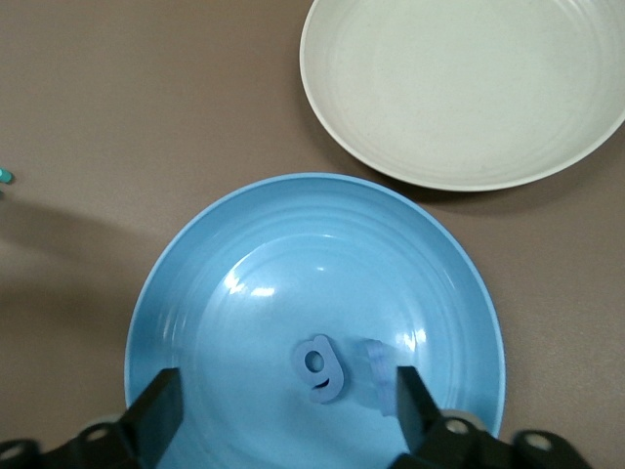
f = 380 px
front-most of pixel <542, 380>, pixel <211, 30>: pixel <542, 380>
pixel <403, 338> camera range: 8.3 in
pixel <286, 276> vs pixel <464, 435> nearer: pixel <464, 435>
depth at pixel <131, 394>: 8.0 in
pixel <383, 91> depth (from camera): 9.9 in
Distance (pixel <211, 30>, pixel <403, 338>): 10.5 in
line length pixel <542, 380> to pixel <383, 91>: 7.7 in
